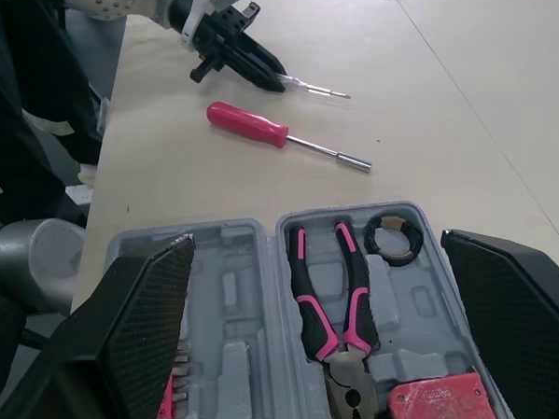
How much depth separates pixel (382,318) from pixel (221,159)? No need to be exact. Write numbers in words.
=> eleven centimetres
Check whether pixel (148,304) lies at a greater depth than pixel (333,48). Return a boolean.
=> false
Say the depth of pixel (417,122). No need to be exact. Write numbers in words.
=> thirty-nine centimetres
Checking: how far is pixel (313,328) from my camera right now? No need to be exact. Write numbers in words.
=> twenty-four centimetres
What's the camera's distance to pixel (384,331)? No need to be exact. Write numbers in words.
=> twenty-five centimetres
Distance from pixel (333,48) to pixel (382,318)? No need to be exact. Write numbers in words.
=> thirty-six centimetres
